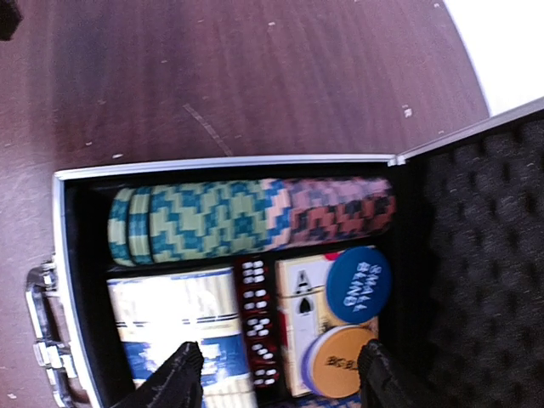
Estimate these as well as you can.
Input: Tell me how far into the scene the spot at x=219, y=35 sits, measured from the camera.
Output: About 18.4 cm
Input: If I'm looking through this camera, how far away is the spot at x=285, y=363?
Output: About 15.8 cm
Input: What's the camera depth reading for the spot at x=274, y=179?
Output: About 15.4 cm
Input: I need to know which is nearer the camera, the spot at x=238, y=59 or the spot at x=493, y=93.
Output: The spot at x=238, y=59
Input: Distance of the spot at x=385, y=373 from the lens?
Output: About 6.9 cm
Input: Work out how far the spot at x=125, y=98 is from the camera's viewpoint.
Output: About 16.0 cm
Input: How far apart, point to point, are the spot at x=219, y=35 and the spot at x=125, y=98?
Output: About 8.2 cm
